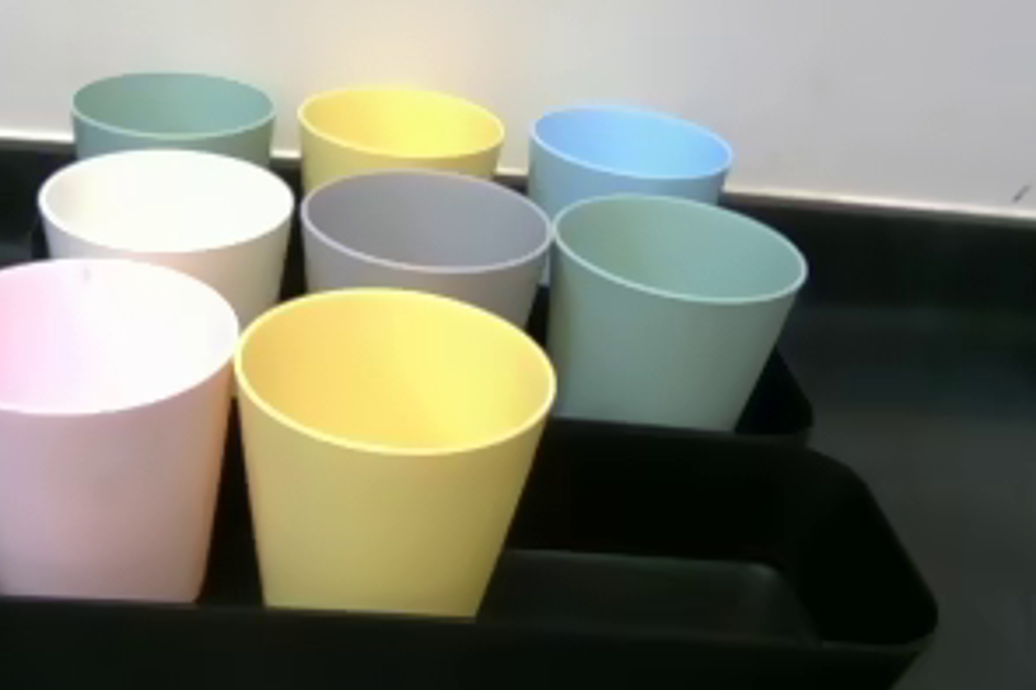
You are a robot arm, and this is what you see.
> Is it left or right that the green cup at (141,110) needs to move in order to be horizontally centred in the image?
right
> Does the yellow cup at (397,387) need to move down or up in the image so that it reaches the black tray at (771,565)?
down
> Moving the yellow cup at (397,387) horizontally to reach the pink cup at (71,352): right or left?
left
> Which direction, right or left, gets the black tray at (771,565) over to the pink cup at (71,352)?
left
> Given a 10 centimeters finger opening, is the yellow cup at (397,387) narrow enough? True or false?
true
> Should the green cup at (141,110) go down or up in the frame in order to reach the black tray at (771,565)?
down
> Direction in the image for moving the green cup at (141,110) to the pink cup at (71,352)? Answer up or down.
down
